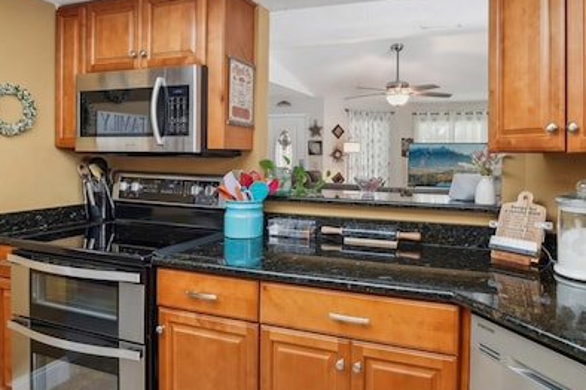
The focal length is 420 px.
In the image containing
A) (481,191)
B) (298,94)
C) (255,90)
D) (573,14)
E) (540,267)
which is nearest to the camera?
(573,14)

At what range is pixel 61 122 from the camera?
2427mm

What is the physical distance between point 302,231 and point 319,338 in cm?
67

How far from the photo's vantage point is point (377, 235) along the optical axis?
6.17 ft

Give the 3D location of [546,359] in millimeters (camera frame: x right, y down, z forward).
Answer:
(625, 401, 1001)

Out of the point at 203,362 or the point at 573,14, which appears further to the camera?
the point at 203,362

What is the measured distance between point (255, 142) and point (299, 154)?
18.2ft

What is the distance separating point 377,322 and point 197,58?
1.44 meters

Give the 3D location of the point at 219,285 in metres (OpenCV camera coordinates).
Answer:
(-0.26, 0.32, 1.61)

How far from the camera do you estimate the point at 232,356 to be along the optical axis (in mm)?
1608

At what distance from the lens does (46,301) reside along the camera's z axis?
196 cm

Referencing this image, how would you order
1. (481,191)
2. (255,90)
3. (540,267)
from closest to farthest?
(540,267)
(481,191)
(255,90)

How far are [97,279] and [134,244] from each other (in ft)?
0.75

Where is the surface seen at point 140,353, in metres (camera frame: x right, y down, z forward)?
(-0.56, 0.58, 1.70)

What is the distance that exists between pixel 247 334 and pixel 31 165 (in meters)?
1.58

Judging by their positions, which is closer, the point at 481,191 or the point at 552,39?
the point at 552,39

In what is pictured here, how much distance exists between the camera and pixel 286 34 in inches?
171

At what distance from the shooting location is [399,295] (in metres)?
1.33

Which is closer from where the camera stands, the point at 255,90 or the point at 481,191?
the point at 481,191

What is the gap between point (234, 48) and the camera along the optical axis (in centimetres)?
206

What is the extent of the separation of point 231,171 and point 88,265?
0.73m

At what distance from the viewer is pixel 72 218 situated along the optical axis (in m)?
2.57

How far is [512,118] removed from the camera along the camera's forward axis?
140 centimetres
